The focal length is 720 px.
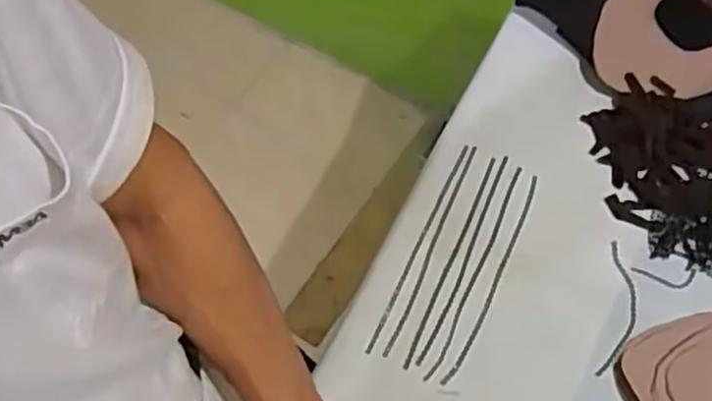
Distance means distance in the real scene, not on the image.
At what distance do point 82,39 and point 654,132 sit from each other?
589 mm

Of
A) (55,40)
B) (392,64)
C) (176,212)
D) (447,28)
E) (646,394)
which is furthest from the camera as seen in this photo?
(392,64)

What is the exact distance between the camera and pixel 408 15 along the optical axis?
62.26 inches

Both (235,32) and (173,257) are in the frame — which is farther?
(235,32)

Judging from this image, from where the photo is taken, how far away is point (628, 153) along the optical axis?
73.5 cm

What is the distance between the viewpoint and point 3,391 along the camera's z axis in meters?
0.249

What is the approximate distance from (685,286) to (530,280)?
0.476 ft

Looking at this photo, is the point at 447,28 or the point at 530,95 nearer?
the point at 530,95

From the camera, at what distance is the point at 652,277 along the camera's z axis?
2.248 ft

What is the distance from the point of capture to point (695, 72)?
0.760m

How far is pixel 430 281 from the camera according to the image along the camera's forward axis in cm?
70.3

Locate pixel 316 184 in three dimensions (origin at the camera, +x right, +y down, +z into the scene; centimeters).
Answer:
(-9.2, -3.8, 170.3)

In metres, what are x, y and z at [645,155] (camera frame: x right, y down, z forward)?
(0.295, -0.046, 0.731)

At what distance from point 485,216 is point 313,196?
993 mm

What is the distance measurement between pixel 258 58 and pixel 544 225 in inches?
49.69

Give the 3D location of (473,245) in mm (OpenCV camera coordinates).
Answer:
(117, 44, 716)

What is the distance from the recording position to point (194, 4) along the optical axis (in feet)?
6.113

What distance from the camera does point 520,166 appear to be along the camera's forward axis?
2.445 feet

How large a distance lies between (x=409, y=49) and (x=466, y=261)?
3.494 ft

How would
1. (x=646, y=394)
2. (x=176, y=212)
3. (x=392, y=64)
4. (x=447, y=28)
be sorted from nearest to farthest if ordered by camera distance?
(x=176, y=212) → (x=646, y=394) → (x=447, y=28) → (x=392, y=64)

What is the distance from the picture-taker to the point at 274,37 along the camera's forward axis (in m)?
1.845

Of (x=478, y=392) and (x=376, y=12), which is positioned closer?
(x=478, y=392)

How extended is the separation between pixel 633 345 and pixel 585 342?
43 mm
